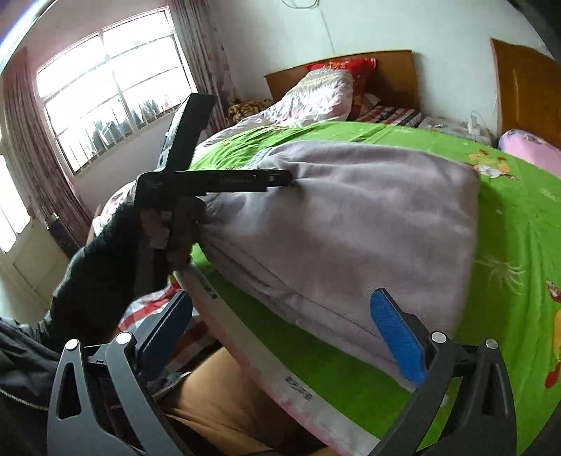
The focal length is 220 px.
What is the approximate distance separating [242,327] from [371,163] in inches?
8.38

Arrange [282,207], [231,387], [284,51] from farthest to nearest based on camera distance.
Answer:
[284,51] > [231,387] > [282,207]

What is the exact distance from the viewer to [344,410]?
0.099 metres

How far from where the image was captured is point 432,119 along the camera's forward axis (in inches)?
40.03

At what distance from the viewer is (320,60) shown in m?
1.367

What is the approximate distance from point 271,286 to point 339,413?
10.2cm

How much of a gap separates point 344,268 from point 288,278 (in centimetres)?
3.7

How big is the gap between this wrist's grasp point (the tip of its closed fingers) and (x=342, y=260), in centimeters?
4.3

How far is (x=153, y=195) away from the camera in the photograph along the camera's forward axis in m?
0.155

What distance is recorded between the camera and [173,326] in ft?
0.269

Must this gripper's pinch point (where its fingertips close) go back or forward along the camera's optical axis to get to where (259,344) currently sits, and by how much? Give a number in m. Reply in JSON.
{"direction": "forward", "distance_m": 0.025}

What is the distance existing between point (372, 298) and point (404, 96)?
1.671m

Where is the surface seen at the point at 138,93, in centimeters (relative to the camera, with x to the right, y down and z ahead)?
(-148.5, -146.4, 151.4)

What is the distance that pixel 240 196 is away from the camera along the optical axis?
0.228m

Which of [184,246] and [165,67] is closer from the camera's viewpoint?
[184,246]

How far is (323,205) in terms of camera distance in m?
0.179

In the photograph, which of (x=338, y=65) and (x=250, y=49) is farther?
(x=250, y=49)

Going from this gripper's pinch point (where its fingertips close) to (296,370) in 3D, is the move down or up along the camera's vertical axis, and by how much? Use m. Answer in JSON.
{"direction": "down", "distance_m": 0.060}

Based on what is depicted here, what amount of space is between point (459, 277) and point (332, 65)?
170.8 cm

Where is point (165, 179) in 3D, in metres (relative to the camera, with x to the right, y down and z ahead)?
(-0.096, -0.045, 0.156)

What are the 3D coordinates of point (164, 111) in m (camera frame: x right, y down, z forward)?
(-1.253, -1.318, 1.802)

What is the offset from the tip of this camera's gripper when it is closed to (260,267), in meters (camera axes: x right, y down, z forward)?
(-0.017, -0.012, 0.028)

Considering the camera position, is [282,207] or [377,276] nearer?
[377,276]

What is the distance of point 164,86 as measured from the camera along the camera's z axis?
1.671 m

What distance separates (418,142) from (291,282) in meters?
0.410

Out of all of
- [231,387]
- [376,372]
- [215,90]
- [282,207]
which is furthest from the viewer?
[215,90]

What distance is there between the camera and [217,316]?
18.3 cm
